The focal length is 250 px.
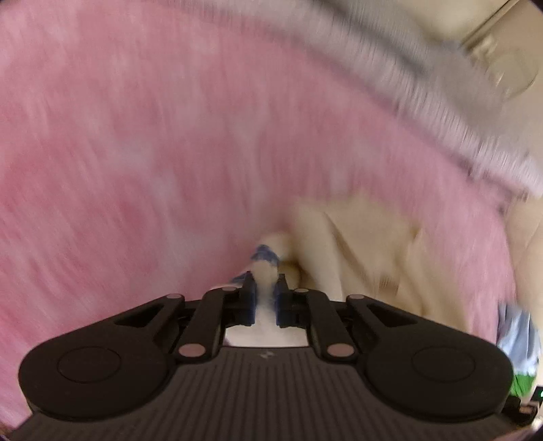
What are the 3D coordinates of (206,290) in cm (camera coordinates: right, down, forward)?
(-5.7, 6.1, 20.9)

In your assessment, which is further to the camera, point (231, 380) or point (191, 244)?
point (191, 244)

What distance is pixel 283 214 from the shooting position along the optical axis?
0.902 feet

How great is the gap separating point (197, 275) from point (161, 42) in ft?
1.187

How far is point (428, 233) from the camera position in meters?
0.399

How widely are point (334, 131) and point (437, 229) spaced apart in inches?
11.11

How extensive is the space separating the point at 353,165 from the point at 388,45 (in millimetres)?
379

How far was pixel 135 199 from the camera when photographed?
210 mm

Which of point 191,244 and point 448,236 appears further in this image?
point 448,236

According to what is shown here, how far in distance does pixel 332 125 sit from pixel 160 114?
26.5cm

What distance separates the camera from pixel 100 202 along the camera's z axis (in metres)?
0.192

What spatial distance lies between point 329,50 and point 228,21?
0.222 metres

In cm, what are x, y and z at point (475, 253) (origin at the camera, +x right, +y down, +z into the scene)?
(52.6, 8.7, 49.0)

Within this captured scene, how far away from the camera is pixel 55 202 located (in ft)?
0.554

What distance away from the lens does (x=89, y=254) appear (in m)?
0.172

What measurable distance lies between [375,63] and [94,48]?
547mm

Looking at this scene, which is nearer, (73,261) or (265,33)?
(73,261)

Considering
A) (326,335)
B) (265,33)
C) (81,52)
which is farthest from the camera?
(265,33)

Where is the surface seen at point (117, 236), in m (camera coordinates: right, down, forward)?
(-0.134, 0.014, 0.190)

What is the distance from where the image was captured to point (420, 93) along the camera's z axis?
1.597 ft

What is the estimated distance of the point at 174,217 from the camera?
22.2 centimetres

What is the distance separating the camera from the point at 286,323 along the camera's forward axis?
10.4 cm

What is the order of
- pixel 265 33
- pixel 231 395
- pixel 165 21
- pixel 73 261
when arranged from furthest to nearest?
pixel 265 33, pixel 165 21, pixel 73 261, pixel 231 395
